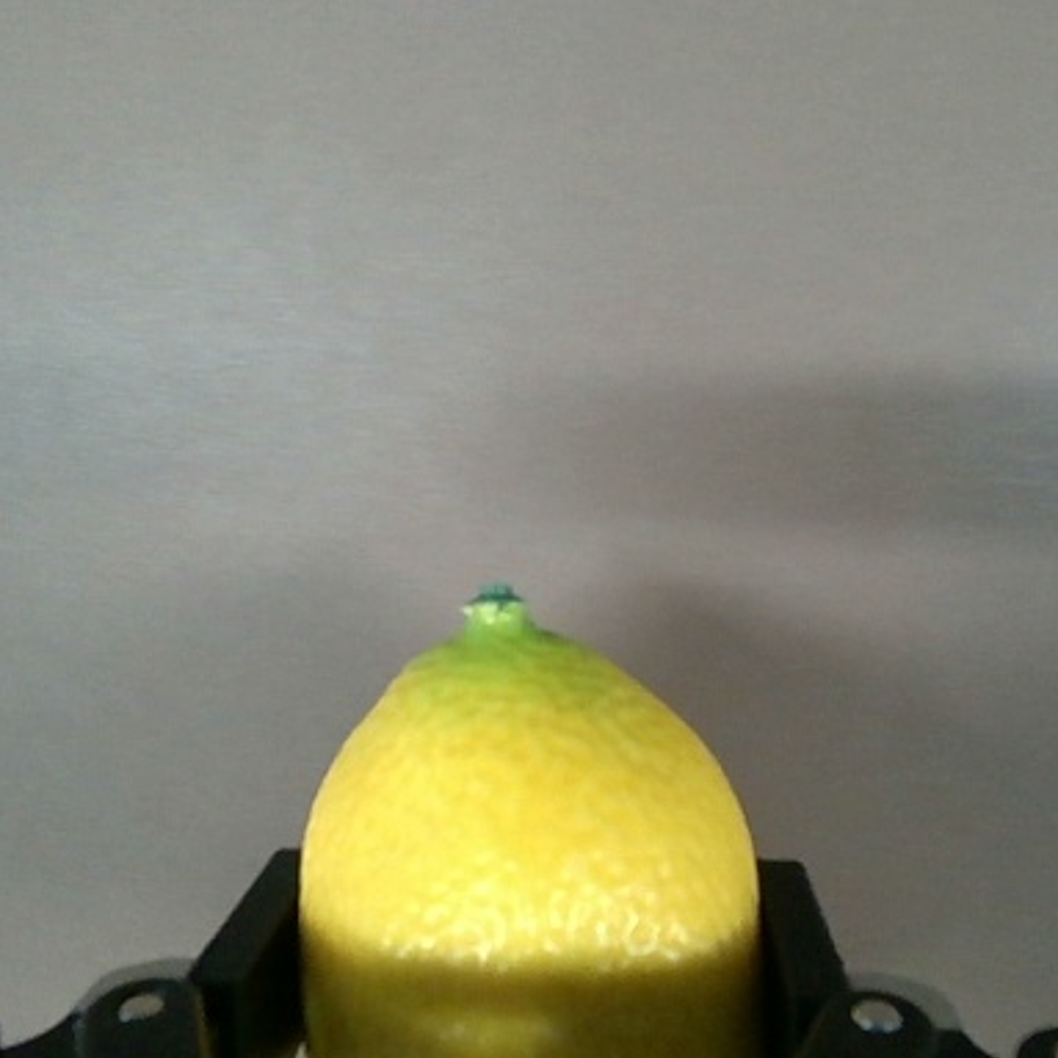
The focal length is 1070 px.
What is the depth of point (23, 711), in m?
0.224
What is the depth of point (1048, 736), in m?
0.222
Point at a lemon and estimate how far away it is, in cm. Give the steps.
Location: (531, 857)
Endpoints: (301, 894), (756, 878)
Span in the image = sqrt((756 - 301)**2 + (894 - 878)**2) = 455 px
Real span ~ 5.8 cm
Distance = focal length * real span / span in the image = 1070 * 5.8 / 455 = 13.6 cm
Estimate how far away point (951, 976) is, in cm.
22.9
